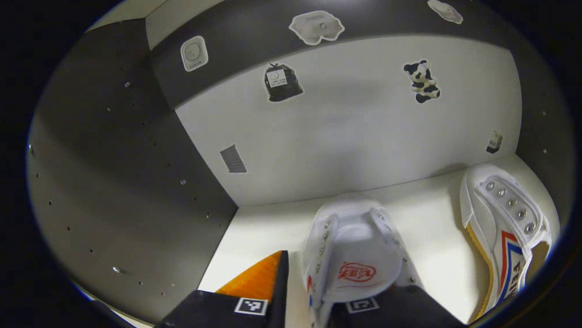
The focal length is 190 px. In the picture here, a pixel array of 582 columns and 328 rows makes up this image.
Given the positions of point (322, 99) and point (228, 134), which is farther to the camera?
point (228, 134)

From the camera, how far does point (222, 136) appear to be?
0.698 feet

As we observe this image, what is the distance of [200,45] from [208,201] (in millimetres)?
229

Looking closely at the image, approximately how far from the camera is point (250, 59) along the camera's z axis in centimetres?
15.2

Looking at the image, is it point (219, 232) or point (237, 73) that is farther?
point (219, 232)

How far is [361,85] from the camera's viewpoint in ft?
0.507

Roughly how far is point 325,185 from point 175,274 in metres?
0.233

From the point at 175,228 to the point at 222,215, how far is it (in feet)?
0.293

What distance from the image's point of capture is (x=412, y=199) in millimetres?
207

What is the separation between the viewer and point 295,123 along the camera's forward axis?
19.1 cm

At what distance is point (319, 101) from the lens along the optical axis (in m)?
0.172

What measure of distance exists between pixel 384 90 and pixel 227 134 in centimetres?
18.4

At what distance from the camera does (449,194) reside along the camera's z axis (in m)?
0.182

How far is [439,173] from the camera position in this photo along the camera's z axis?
0.204m

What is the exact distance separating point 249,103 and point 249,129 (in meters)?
0.034

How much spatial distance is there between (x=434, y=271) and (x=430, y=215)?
0.284 feet

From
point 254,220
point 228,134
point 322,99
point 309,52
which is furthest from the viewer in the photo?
point 254,220

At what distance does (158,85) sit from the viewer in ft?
0.562

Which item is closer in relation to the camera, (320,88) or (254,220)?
(320,88)

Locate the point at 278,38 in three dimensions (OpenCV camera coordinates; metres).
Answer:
(-0.013, -0.135, 0.136)

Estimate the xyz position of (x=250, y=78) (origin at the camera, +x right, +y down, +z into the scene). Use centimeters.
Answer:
(-4.2, -9.8, 16.6)

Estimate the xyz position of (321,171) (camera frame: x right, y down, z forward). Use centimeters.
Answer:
(3.8, 1.1, 22.6)

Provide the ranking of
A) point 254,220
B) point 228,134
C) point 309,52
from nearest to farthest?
point 309,52 < point 228,134 < point 254,220
